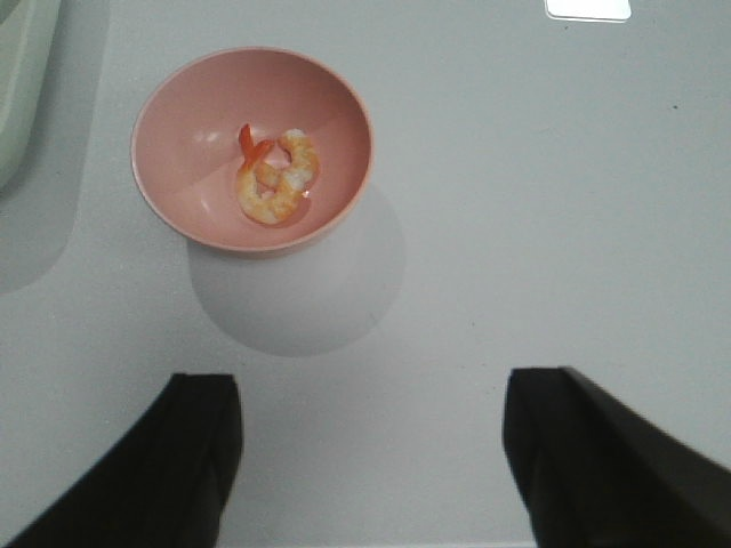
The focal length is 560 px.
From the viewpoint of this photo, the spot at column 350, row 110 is thirty-four centimetres away.
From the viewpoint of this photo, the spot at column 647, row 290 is thirty-seven centimetres away.
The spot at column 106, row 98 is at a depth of thirty-nine centimetres.
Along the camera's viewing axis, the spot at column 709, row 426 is thirty-four centimetres out.
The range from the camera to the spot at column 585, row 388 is nine centimetres.
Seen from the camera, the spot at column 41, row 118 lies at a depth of thirty-eight centimetres.
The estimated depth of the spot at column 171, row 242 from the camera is thirty-six centimetres.
